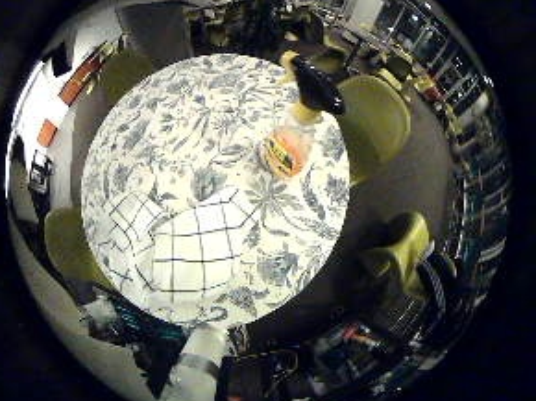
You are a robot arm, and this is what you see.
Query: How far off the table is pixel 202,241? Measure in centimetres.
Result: 2.6 cm
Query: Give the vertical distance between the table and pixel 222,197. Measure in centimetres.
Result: 1.5 cm
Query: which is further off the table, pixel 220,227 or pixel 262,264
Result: Pixel 220,227
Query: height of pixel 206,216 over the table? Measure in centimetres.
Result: 2.1 cm
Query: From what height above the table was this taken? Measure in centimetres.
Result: 30.2 cm
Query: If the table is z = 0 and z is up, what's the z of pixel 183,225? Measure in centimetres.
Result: 2.3 cm
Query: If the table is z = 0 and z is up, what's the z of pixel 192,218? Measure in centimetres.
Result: 2.2 cm
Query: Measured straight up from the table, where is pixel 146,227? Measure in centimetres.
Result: 5.4 cm
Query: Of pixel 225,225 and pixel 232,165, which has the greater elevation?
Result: Pixel 225,225
